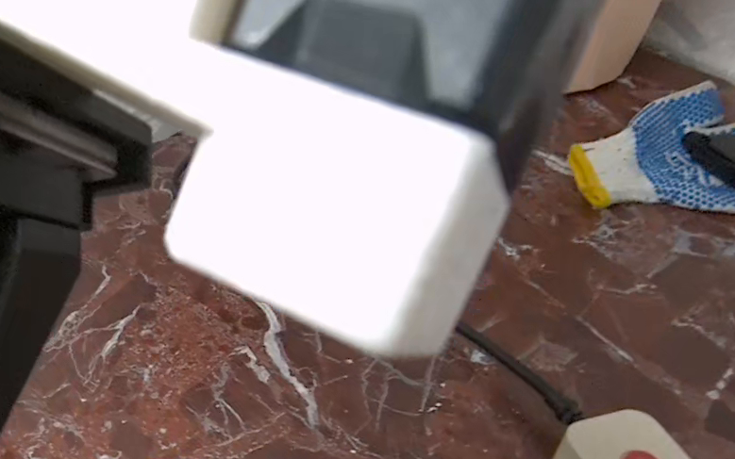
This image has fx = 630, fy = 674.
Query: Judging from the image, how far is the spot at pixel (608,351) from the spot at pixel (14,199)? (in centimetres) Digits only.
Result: 41.5
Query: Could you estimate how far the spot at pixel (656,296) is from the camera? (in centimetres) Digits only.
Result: 49.5
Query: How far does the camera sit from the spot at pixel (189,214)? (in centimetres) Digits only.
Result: 6.4
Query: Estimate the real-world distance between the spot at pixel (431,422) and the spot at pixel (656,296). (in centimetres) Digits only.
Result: 18.1
